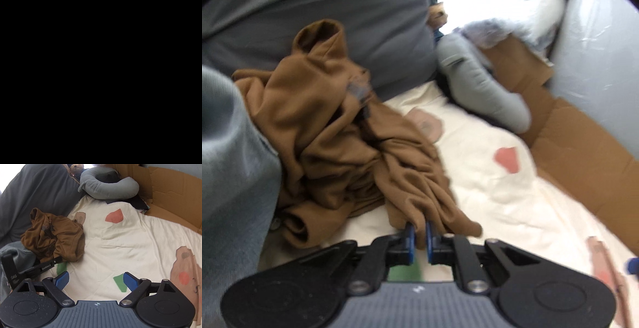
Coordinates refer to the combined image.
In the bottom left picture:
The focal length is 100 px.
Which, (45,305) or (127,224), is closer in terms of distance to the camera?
(45,305)

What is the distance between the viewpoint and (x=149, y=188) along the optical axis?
43.4 cm

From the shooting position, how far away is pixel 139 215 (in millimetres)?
392

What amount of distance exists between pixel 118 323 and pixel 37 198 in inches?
21.16

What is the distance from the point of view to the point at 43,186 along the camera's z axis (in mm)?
370

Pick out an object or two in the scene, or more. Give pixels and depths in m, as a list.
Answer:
- grey cushion (35, 197): 0.372 m
- grey neck pillow (110, 189): 0.389 m

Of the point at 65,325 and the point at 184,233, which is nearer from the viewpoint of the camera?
the point at 65,325

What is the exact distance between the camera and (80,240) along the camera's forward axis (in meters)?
0.368

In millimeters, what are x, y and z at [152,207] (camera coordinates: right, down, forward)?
(279, -210, 464)

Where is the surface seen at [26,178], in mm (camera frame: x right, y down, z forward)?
(-361, -340, 309)

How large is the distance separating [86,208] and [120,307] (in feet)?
1.521

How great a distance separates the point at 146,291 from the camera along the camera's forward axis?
71mm

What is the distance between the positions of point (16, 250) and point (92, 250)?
0.271 meters

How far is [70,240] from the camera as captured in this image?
0.349 m

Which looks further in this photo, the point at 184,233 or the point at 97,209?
the point at 97,209

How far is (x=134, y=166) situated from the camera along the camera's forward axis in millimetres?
376

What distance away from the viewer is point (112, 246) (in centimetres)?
32.9

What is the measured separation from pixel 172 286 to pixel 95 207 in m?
0.427
